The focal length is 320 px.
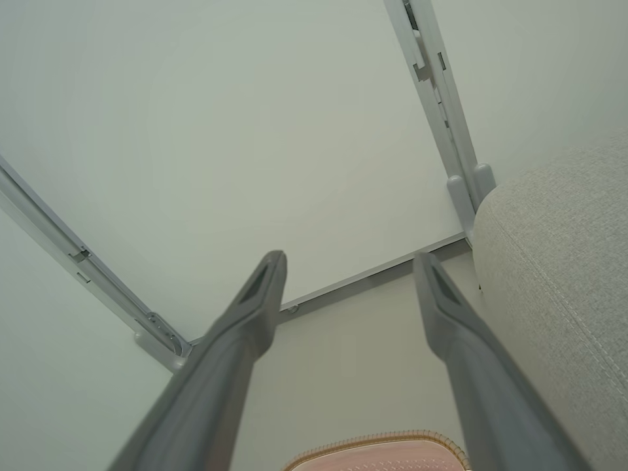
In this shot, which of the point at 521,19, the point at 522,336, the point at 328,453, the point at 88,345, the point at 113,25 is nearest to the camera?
the point at 522,336

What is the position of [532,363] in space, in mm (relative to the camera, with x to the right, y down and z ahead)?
(212, 125, 292)

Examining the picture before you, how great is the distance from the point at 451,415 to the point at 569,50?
74.3 centimetres

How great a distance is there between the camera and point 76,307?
2.591 feet

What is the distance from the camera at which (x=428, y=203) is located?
77.9cm

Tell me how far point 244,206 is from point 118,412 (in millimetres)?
574

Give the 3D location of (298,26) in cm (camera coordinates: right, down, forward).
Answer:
(-3.0, -41.6, 63.1)

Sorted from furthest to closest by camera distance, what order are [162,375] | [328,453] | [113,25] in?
1. [162,375]
2. [113,25]
3. [328,453]

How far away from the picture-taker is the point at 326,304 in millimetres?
995

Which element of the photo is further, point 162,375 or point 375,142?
point 162,375

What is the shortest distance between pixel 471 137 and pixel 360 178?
267mm

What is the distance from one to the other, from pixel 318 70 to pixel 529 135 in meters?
0.487

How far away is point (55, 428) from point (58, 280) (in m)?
0.320

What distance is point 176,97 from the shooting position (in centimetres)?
71.5

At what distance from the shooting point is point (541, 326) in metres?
0.273

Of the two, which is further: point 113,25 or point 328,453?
point 113,25

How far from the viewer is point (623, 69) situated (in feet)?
1.934

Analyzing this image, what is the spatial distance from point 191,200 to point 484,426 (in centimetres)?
85.3

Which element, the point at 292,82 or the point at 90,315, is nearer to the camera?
the point at 292,82

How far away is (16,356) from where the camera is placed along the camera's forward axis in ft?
2.138

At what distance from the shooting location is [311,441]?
0.652 m

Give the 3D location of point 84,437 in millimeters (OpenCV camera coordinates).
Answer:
(-490, 431, 695)

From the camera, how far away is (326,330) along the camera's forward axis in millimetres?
899
